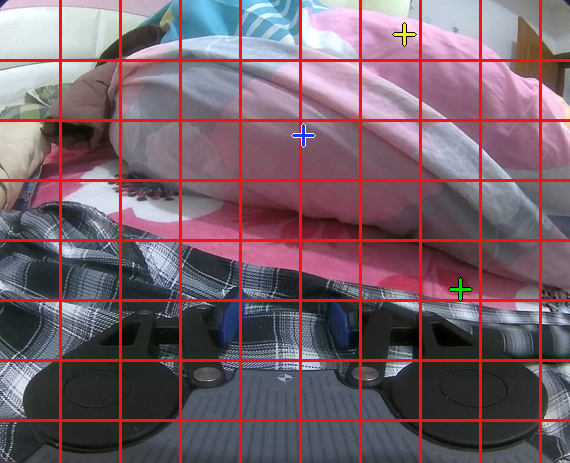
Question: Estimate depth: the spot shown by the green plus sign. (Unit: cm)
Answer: 22.4 cm.

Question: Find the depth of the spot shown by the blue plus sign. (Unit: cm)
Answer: 20.2 cm.

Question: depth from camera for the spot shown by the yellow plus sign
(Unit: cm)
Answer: 17.8 cm.

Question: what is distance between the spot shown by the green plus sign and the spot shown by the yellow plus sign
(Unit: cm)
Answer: 25.4 cm.

